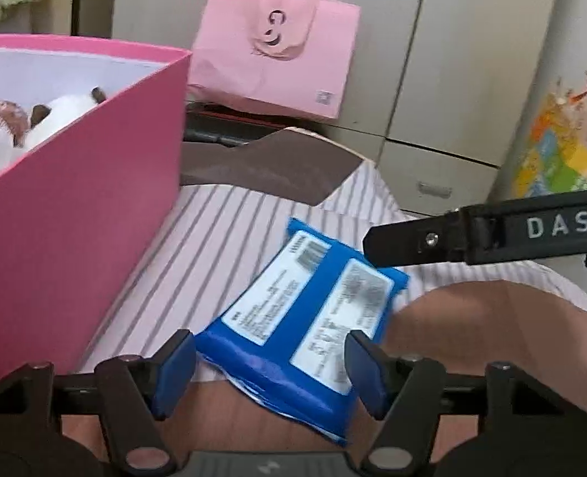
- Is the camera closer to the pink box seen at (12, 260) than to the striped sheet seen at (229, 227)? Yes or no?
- Yes.
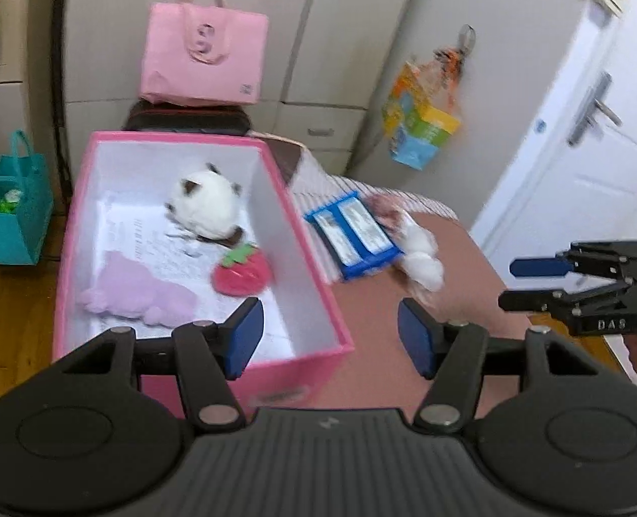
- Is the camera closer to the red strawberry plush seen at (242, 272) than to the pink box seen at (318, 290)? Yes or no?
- No.
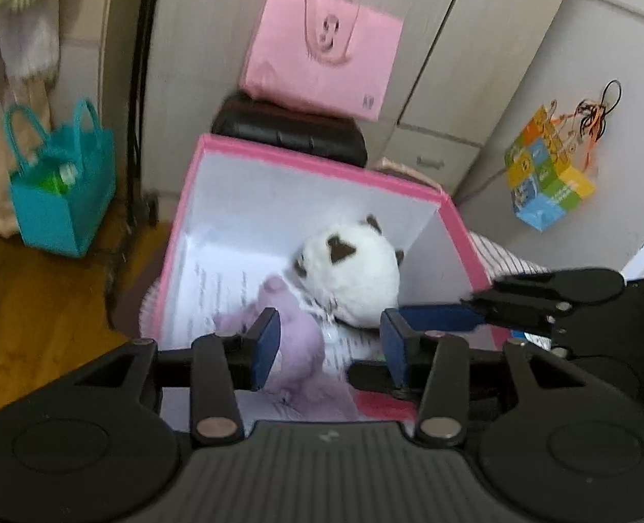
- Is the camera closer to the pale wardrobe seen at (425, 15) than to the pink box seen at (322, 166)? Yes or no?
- No.
